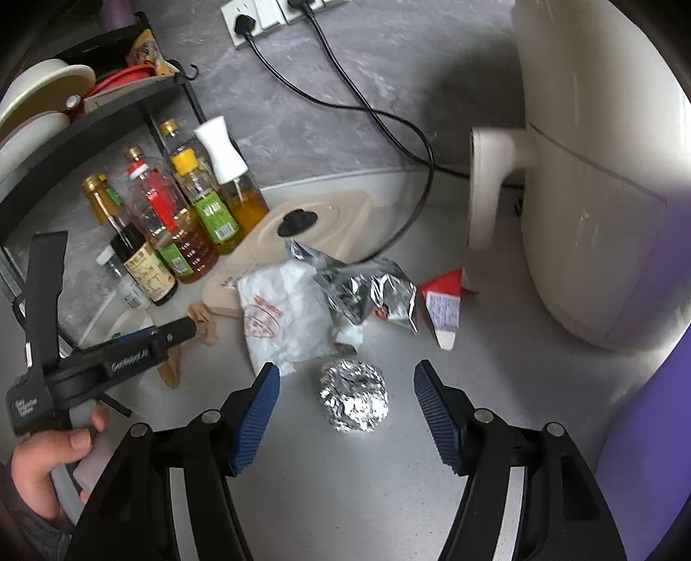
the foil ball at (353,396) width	4 cm.
